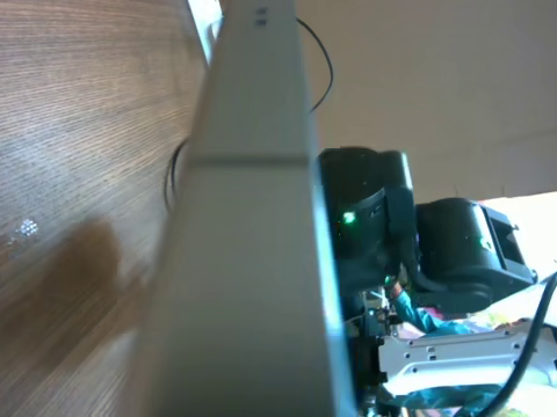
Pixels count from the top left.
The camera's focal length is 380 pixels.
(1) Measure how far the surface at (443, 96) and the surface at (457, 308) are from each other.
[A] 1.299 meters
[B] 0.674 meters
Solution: B
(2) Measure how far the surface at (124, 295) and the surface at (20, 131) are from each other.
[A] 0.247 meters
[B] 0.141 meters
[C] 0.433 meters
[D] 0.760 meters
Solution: B
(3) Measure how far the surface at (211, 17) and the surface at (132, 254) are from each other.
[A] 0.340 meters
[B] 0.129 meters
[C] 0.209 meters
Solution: A
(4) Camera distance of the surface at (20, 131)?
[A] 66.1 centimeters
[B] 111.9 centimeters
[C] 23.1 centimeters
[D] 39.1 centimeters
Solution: C
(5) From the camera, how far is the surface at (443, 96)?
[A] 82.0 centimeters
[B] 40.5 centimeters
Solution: A
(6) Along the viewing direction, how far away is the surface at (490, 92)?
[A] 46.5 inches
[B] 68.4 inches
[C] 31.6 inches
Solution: C
